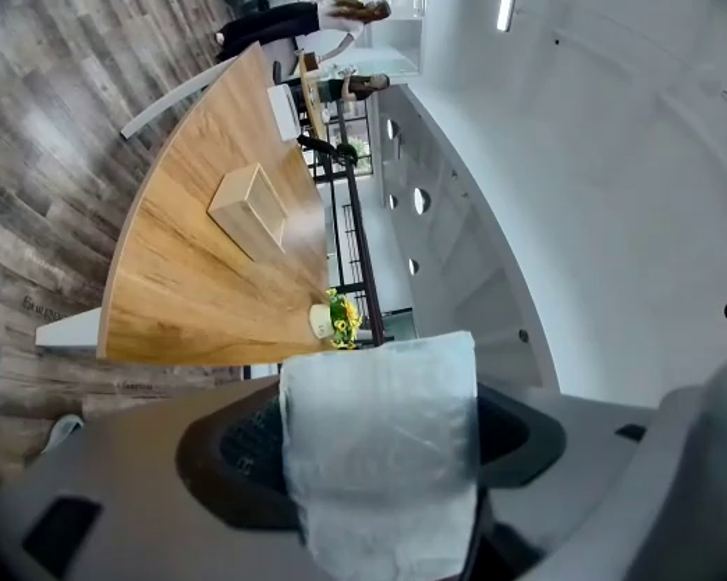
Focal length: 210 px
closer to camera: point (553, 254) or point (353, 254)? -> point (553, 254)
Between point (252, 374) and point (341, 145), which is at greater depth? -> point (252, 374)
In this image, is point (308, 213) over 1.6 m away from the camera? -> No
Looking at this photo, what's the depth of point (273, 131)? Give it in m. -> 0.59
